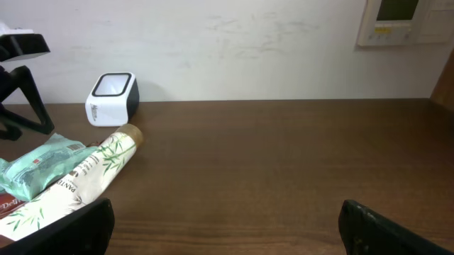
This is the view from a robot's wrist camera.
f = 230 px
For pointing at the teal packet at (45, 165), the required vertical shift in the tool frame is down.
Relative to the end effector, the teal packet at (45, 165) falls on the left.
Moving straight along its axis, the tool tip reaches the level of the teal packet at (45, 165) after 0.178m.
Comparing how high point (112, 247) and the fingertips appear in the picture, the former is lower.
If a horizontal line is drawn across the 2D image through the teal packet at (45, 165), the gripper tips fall below it.
